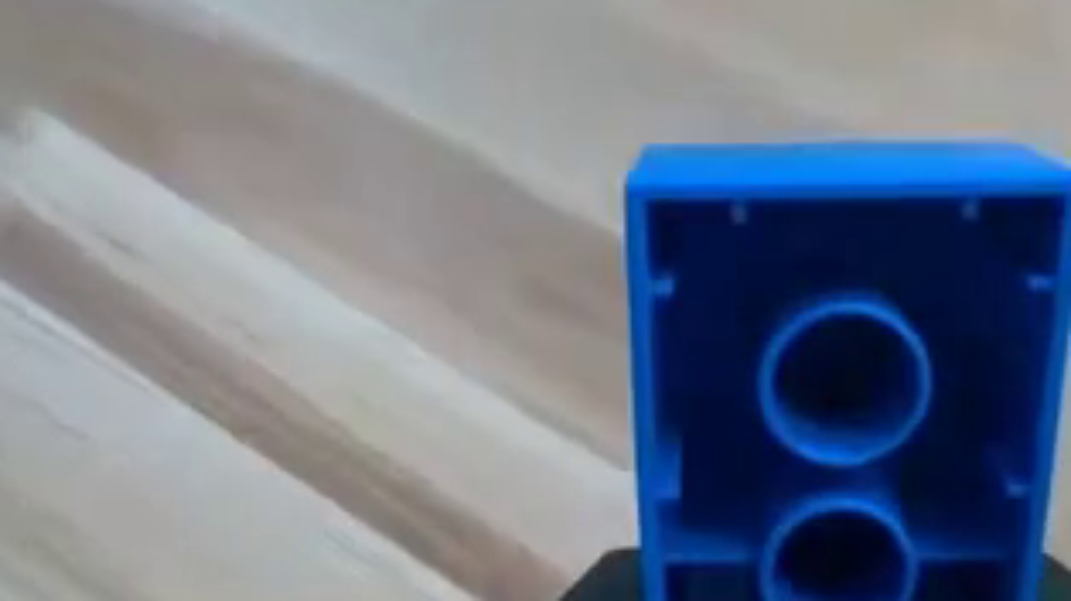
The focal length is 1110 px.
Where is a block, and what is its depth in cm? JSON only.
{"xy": [854, 268], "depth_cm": 8.3}
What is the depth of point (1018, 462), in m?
0.09
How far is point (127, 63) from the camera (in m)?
0.28
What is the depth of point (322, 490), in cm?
26.5
